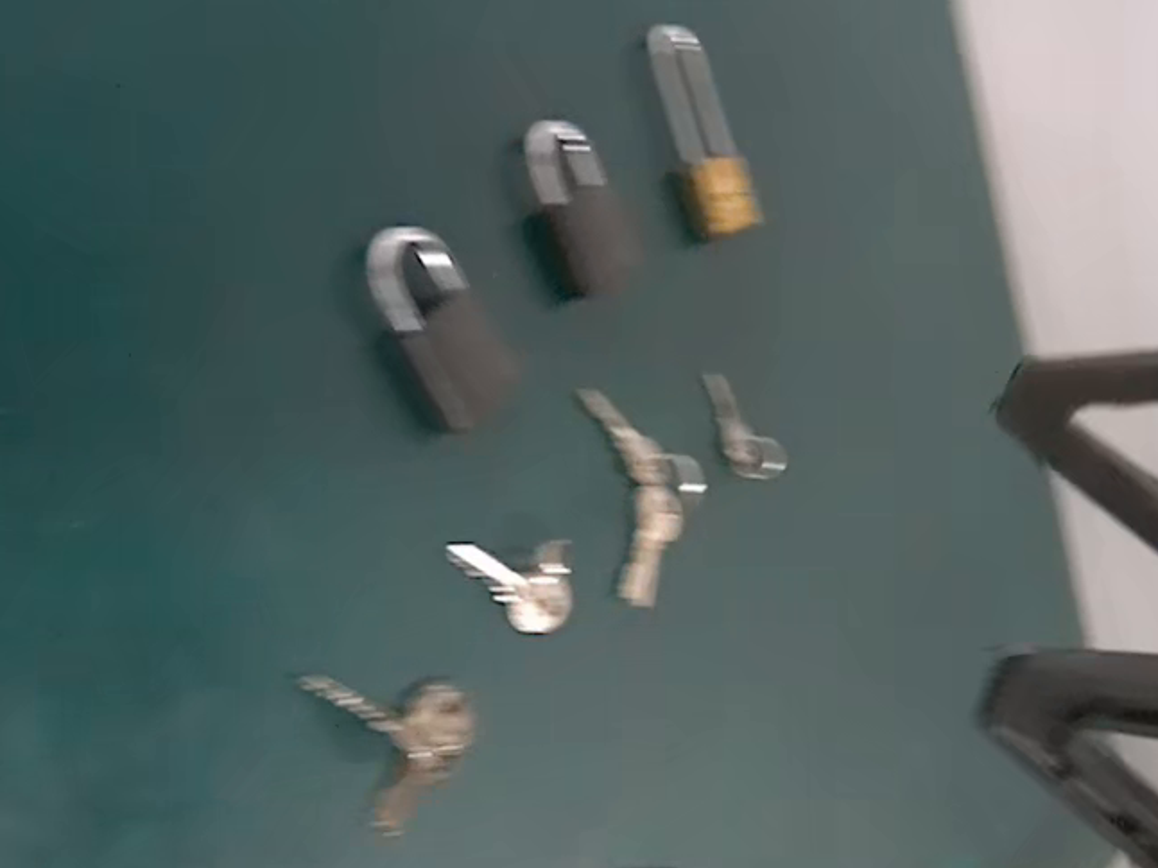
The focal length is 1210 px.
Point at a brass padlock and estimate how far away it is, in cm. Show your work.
Pixel: (719, 190)
Endpoints: (667, 26), (730, 233)
Apparent size = √((730 - 667)² + (233 - 26)²) = 216 px
Real size ≈ 7.7 cm
Depth = focal length · real size / apparent size = 1210 · 7.7 / 216 = 43.1 cm
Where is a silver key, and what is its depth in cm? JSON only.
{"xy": [432, 729], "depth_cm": 31.9}
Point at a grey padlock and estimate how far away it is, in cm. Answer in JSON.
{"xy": [443, 332], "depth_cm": 32.7}
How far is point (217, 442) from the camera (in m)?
0.282
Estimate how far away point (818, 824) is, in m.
0.457
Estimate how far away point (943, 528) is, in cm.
57.3
